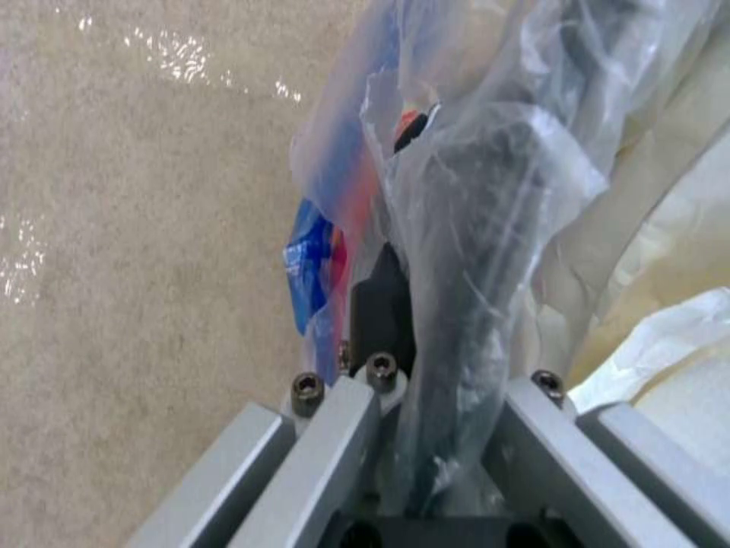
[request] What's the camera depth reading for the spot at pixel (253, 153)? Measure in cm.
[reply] Looks like 41.4 cm.
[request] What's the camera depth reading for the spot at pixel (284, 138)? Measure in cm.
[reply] Looks like 42.3 cm.
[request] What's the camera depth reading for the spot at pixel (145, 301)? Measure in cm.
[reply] Looks like 37.5 cm.
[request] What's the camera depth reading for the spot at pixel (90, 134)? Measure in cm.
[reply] Looks like 38.4 cm.
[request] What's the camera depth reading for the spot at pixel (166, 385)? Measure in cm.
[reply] Looks like 37.0 cm.
